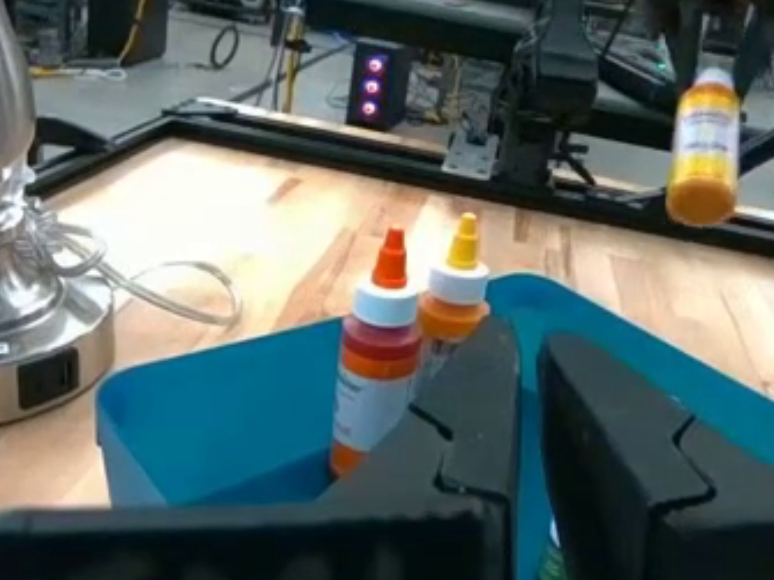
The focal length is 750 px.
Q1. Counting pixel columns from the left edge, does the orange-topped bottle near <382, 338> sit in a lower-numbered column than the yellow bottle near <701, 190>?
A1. yes

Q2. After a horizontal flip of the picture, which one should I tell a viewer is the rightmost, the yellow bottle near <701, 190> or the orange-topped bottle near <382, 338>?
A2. the orange-topped bottle

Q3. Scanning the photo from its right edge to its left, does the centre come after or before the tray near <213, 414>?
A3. before

